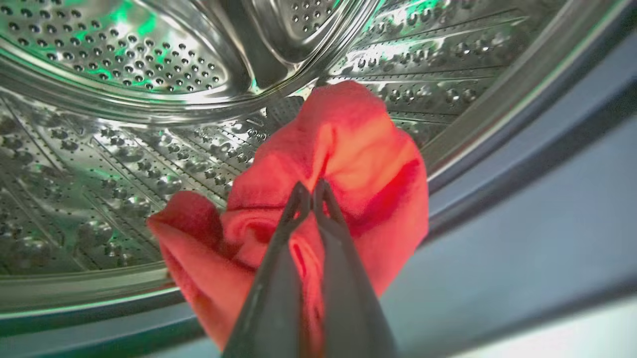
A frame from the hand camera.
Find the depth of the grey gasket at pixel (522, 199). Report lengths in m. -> I'd estimate 0.134m.
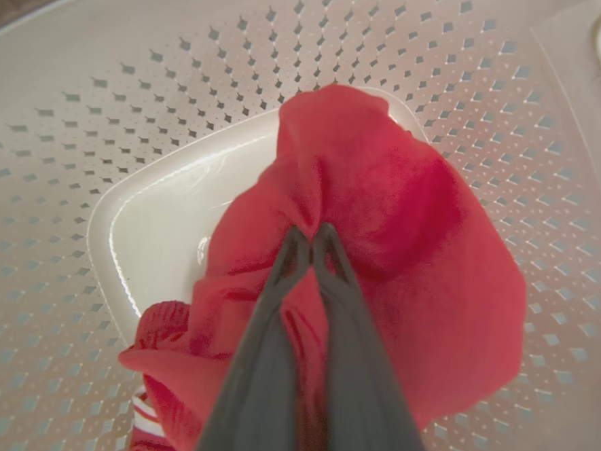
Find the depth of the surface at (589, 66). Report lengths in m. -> I'd estimate 0.128m.
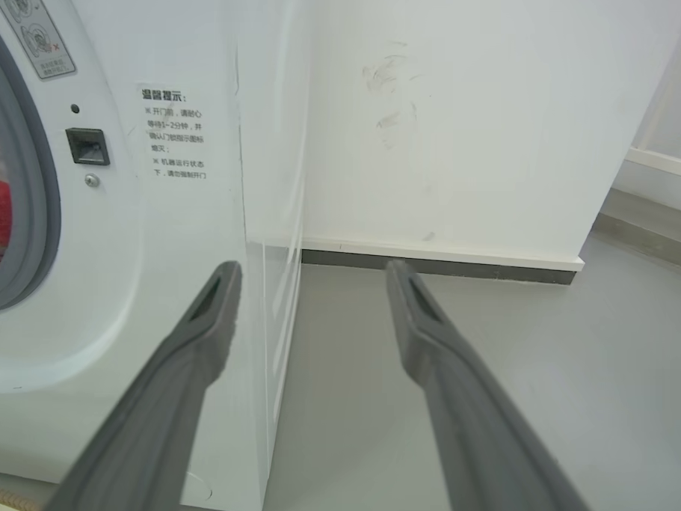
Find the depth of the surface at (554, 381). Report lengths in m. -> I'd estimate 0.717m.
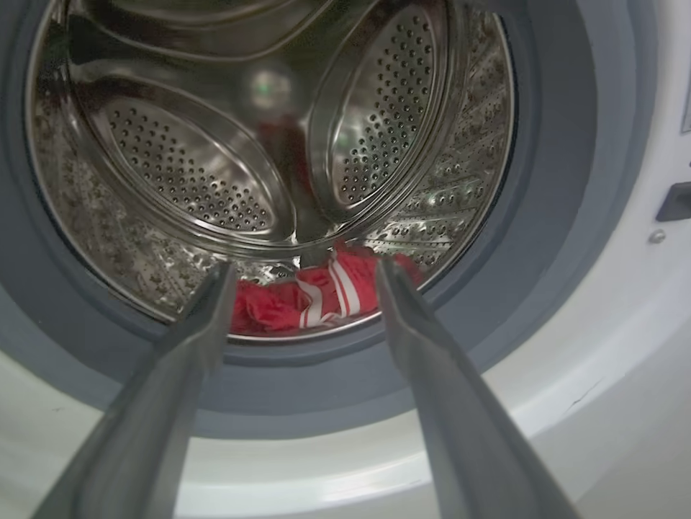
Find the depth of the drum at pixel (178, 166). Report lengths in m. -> I'd estimate 0.512m.
